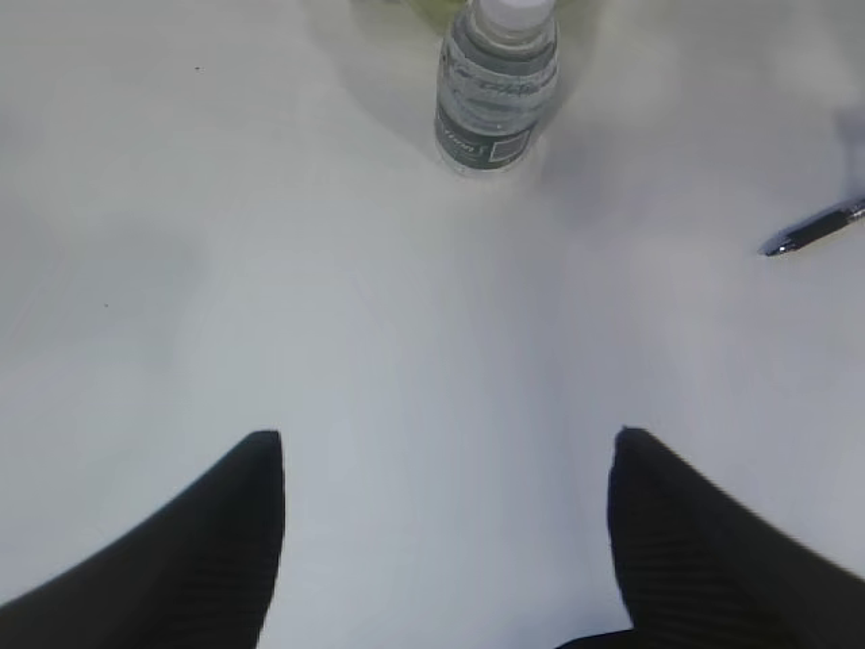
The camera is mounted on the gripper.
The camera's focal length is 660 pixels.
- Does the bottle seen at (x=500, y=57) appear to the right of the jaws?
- Yes
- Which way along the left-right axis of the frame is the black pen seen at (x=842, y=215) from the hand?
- Right
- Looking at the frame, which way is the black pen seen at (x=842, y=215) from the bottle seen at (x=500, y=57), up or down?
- Down
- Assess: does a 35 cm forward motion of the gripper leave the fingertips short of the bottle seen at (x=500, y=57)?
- No
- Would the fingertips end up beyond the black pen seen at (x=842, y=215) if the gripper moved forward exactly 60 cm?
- Yes
